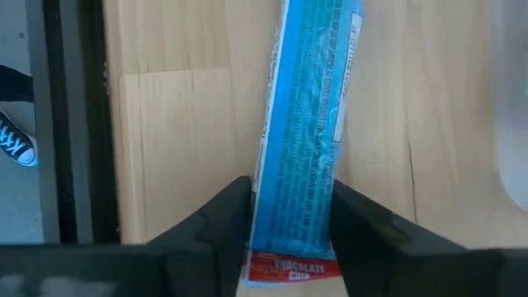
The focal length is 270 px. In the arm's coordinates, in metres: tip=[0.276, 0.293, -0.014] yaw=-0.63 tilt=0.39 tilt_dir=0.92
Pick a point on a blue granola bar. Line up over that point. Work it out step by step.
Blue granola bar: pixel (301, 124)
Going straight down, the gripper lands at: (288, 194)
Offset right in the image ≈ 0.002 m
Offset up in the image ≈ 0.026 m
Image right, in the arm's axes = (cos(yaw), sin(yaw)) = (cos(-0.63), sin(-0.63)) = (0.808, -0.589)
Image up, in the arm's axes = (-sin(yaw), cos(yaw)) = (0.589, 0.808)
Move = offset right * image right + offset up * image up = 0.002 * (0.808, -0.589) + 0.026 * (0.589, 0.808) = (0.017, 0.020) m
Goal = tip + move = (0.276, 0.293) + (0.017, 0.020) = (0.293, 0.313) m
Distance to move = sqrt(0.017^2 + 0.020^2) = 0.026 m
Lined up before moving (within 0.02 m)? 0.026 >= 0.02, so no
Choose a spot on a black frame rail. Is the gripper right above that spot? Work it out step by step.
Black frame rail: pixel (70, 124)
Going straight down, the gripper lands at: (288, 194)
Offset right in the image ≈ -0.078 m
Offset up in the image ≈ 0.026 m
Image right, in the arm's axes = (cos(yaw), sin(yaw)) = (cos(-0.63), sin(-0.63)) = (0.808, -0.589)
Image up, in the arm's axes = (-sin(yaw), cos(yaw)) = (0.589, 0.808)
Move = offset right * image right + offset up * image up = -0.078 * (0.808, -0.589) + 0.026 * (0.589, 0.808) = (-0.048, 0.067) m
Goal = tip + move = (0.276, 0.293) + (-0.048, 0.067) = (0.228, 0.360) m
Distance to move = sqrt((-0.048)^2 + 0.067^2) = 0.082 m
Lined up (within 0.02 m)? 0.082 >= 0.02, so no
